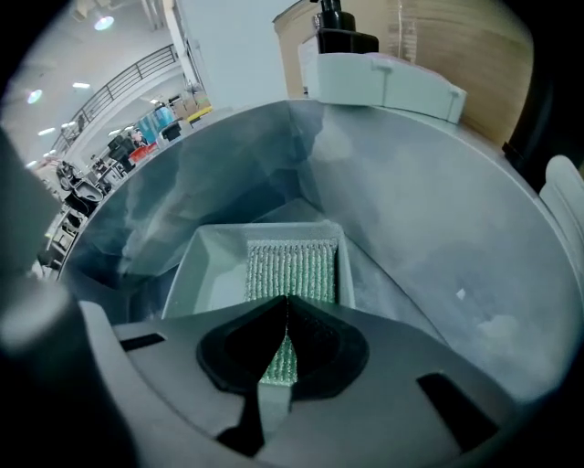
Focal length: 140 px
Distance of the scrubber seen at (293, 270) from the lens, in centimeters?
Estimated at 12.6cm.
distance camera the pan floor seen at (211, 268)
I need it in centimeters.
15.0cm, roughly.
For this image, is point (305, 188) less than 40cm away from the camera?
Yes.
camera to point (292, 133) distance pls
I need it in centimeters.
Estimated at 13.3cm.
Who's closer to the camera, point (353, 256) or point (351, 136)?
Point (351, 136) is closest.
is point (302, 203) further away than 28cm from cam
No.
